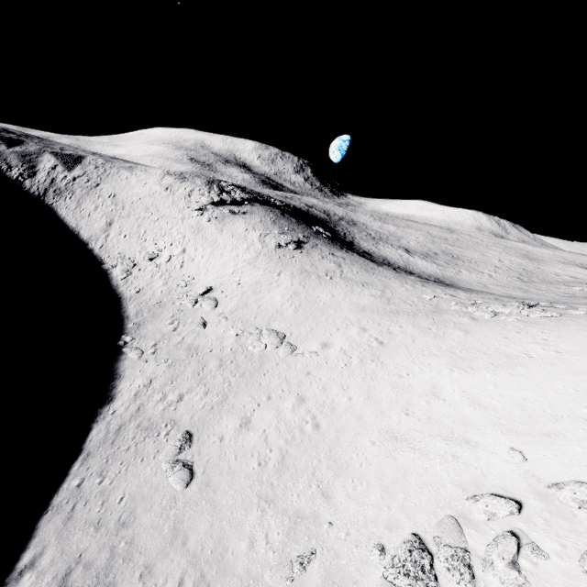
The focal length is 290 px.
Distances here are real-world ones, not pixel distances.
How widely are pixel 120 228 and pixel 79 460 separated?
29.7 meters

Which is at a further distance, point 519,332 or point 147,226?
point 147,226

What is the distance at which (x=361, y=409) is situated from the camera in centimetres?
1489

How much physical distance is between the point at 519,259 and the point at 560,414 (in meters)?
64.6

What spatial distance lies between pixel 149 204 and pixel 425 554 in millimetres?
43157

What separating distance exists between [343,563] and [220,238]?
34376 mm

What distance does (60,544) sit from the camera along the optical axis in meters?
10.2

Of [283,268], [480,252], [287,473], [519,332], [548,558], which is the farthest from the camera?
[480,252]

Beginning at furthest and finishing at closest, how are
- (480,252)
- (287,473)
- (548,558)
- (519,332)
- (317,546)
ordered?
(480,252) → (519,332) → (287,473) → (317,546) → (548,558)

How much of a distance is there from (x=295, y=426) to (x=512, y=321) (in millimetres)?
15642

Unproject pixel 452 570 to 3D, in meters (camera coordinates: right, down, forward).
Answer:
(4.17, 7.26, 7.68)

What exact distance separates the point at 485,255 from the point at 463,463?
64.9 m

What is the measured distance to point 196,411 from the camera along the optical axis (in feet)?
55.1

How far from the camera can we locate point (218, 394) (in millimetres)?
18031

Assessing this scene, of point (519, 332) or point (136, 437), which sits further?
point (519, 332)

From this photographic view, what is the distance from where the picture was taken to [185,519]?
10.9 m

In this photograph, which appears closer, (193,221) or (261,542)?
(261,542)

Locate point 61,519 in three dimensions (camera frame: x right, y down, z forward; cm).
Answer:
(-870, 849, 1102)

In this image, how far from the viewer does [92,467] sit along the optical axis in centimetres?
1332

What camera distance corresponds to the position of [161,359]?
2195 centimetres

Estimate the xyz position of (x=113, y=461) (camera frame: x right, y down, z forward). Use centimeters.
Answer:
(-837, 781, 1362)

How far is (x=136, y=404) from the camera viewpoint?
17562mm

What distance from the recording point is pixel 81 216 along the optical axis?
3581 cm
